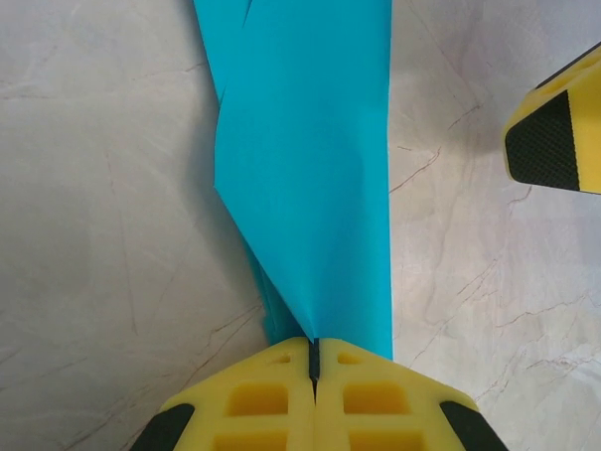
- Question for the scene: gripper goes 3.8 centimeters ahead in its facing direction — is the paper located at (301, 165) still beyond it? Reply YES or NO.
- NO
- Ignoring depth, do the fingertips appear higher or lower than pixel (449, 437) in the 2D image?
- higher
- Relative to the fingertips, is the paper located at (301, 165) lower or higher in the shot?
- higher
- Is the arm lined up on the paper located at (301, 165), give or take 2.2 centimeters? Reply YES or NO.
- NO
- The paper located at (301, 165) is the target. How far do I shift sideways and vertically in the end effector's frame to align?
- 0.3 centimeters to the left and 4.1 centimeters up
